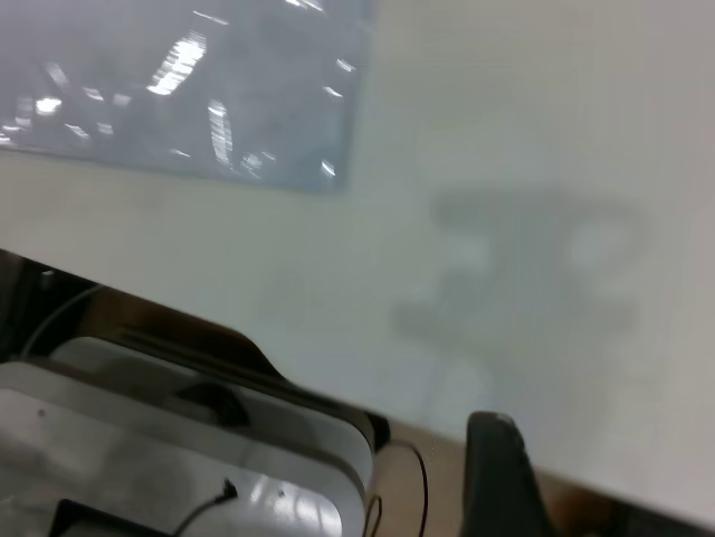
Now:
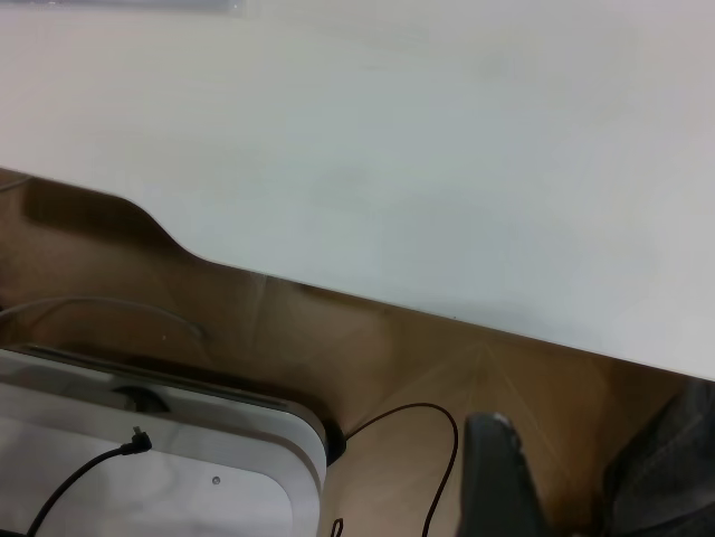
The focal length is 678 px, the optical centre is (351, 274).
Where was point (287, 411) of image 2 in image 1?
[342, 416]
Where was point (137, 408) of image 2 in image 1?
[218, 421]
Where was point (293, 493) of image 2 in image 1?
[344, 511]
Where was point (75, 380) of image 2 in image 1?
[163, 376]
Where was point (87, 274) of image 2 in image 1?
hidden
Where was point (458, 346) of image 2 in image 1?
hidden
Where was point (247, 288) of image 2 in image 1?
hidden
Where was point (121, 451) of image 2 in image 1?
[215, 502]
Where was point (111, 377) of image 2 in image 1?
[192, 374]
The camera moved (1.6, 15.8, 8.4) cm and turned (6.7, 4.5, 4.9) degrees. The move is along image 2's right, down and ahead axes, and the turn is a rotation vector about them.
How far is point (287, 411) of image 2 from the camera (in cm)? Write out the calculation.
Same point in image 1: (342, 416)
Lens distortion: small
Without the rotation = (342, 416) rotated by (-6.7, -4.5, -4.9) degrees = (304, 504)
Parallax in y = 504 - 411 = 93 px
Pixels from centre = 504 - 274 = 230 px
Depth = (focal length × move down - pixels from centre × move ahead) / parallax = (678 × 15.8 - 230 × 8.4) / 93 = (10712.4 - 1932) / 93 = 8780.4 / 93 = 94.4 cm
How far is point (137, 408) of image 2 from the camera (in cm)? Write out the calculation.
Same point in image 1: (218, 421)
Lens distortion: small
Without the rotation = (218, 421) rotated by (-6.7, -4.5, -4.9) degrees = (173, 524)
Parallax in y = 524 - 408 = 116 px
Pixels from centre = 524 - 274 = 250 px
Depth = (focal length × move down - pixels from centre × move ahead) / parallax = (678 × 15.8 - 250 × 8.4) / 116 = (10712.4 - 2100) / 116 = 8612.4 / 116 = 74.2 cm
